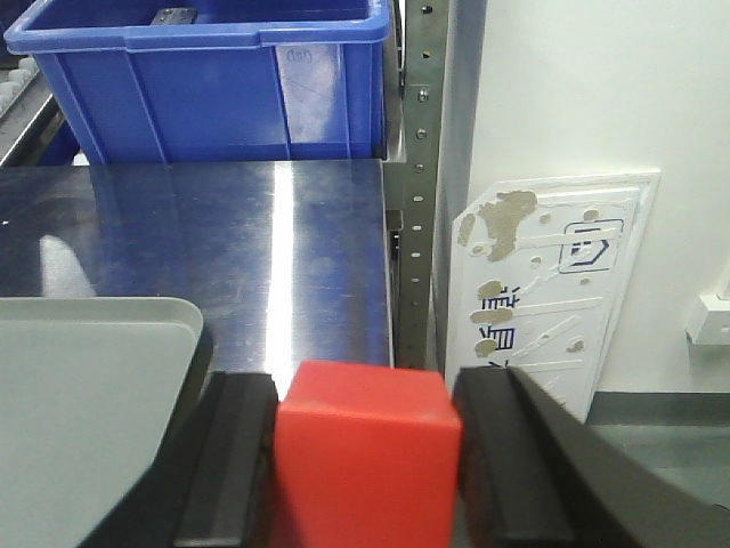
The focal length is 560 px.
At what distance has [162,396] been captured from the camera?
0.356 m

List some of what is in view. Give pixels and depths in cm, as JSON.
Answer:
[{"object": "red block", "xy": [368, 451], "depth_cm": 9.4}, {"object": "worn sign", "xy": [546, 284], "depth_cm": 97.0}]

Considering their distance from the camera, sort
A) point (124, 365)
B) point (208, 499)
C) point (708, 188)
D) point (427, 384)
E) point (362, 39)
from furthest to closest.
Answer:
1. point (708, 188)
2. point (362, 39)
3. point (124, 365)
4. point (427, 384)
5. point (208, 499)

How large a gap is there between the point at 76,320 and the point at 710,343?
1059 mm

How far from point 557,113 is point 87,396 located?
2.333ft

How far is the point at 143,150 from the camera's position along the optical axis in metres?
0.616

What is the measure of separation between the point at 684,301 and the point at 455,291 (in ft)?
1.409

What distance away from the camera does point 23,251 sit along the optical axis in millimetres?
490

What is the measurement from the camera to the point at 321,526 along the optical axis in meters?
0.097

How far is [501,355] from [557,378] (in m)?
0.142

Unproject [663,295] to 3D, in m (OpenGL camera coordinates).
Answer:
(0.534, -0.074, -1.022)

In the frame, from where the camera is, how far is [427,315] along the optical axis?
0.937 metres

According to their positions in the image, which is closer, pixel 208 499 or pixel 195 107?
pixel 208 499

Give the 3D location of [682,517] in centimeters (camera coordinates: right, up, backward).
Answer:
(3.6, -3.0, -6.5)

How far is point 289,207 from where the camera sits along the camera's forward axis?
0.535 m

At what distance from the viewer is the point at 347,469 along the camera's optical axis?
3.75 inches

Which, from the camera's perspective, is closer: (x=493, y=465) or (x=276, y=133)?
(x=493, y=465)

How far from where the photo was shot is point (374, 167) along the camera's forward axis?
0.594 m
